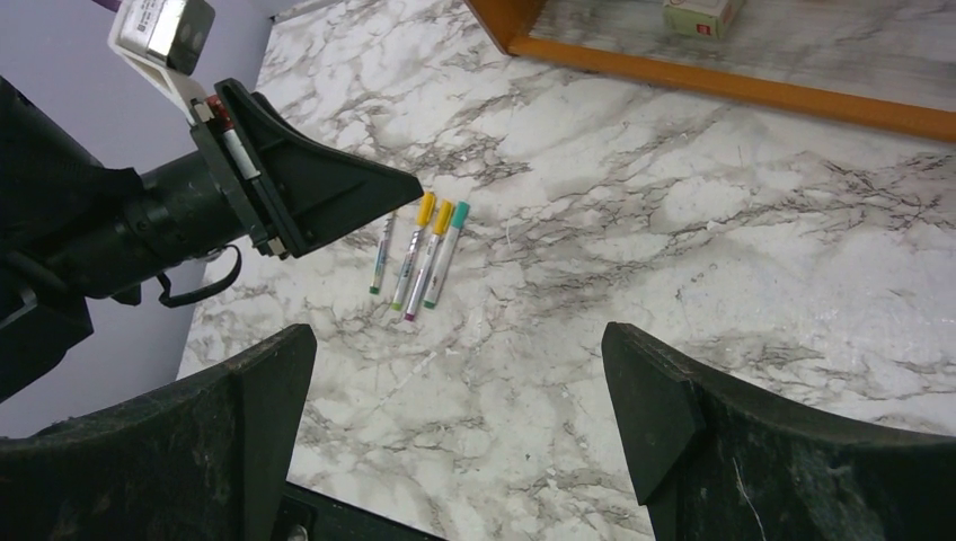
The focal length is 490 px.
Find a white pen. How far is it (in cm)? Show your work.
Pixel: (436, 282)
Edge pixels: (427, 308), (464, 202)
Apparent size = √((464 − 427)² + (308 − 202)²) = 112 px
Real size ≈ 12.3 cm
Distance from the camera = focal length × real size ÷ apparent size = 490 × 12.3 ÷ 112 = 53.8 cm
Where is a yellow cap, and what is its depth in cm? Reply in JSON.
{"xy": [426, 219], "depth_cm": 56.4}
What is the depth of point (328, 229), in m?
0.291
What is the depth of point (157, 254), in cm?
28.2
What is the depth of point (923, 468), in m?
0.046
